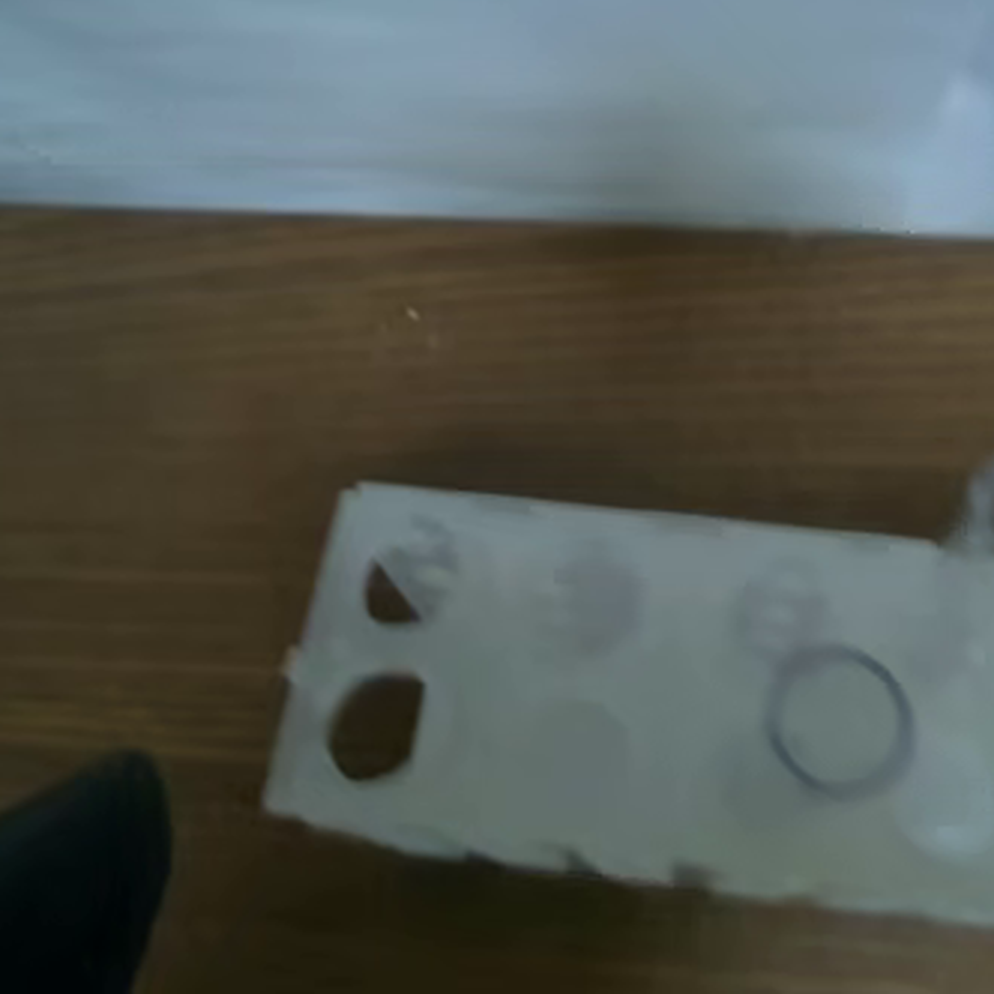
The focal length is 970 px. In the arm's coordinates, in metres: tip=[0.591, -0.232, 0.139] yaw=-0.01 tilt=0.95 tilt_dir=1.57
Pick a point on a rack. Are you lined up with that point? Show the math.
Rack: pixel (651, 779)
Going straight down, the gripper lands at: (639, 867)
Error right in the picture ≈ 0.001 m
Error up in the picture ≈ 0.013 m
Picture right, in the arm's axes = (cos(yaw), sin(yaw)) = (cos(-0.01), sin(-0.01)) = (1.000, -0.010)
Picture up, in the arm's axes = (-sin(yaw), cos(yaw)) = (0.010, 1.000)
Move = error right × picture right + error up × picture up = 0.001 × (1.000, -0.010) + 0.013 × (0.010, 1.000) = (0.001, 0.013) m
Goal = tip + move = (0.591, -0.232) + (0.001, 0.013) = (0.592, -0.219) m
Distance to move = √(0.001² + 0.013²) = 0.013 m
Lined up (within 0.02 m)? 0.013 < 0.02, so yes
